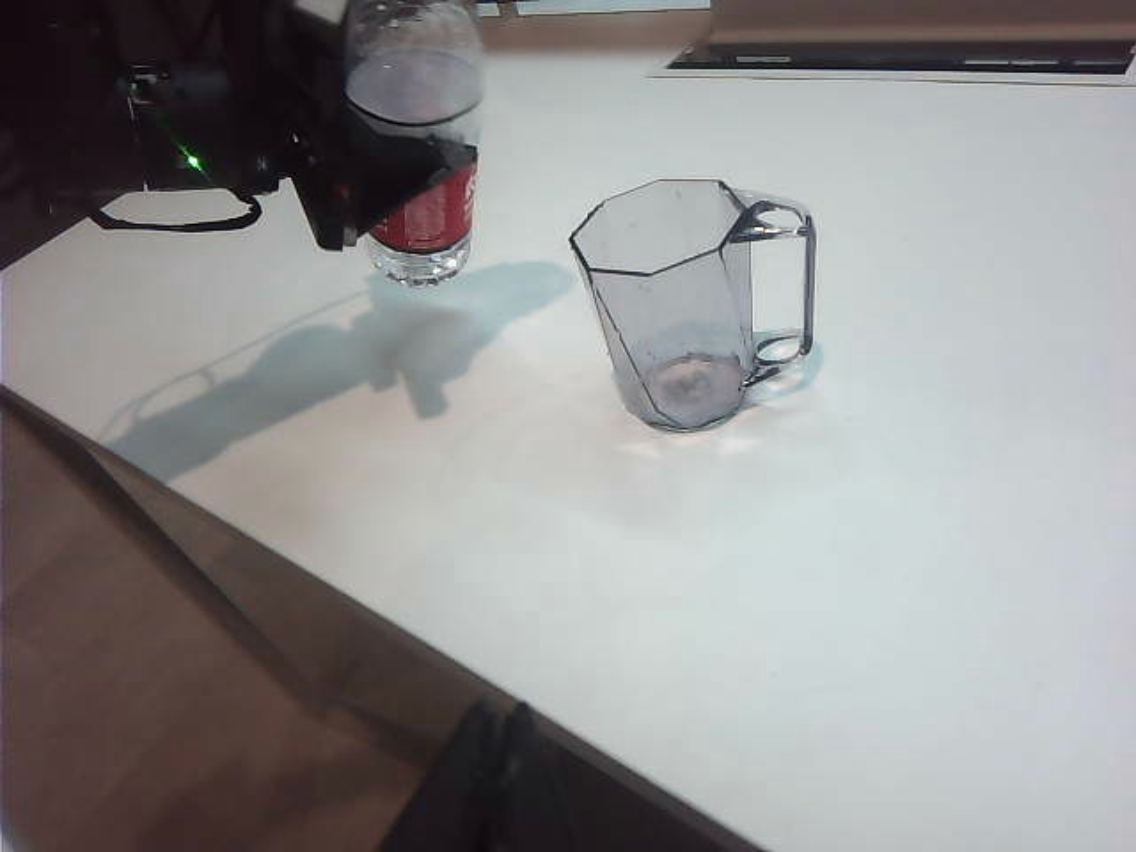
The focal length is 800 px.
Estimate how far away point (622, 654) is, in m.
0.328
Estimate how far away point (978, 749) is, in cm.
26.8
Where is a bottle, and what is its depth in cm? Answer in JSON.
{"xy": [412, 54], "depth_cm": 37.4}
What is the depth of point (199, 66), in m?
0.358
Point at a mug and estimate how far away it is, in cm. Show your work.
Pixel: (661, 249)
Endpoints: (674, 180), (745, 392)
Size in the image = √((745 − 674)² + (392 − 180)²) = 224 px
Actual size ≈ 10.8 cm
Distance from the camera = focal length × actual size / size in the image = 800 × 10.8 / 224 = 38.6 cm
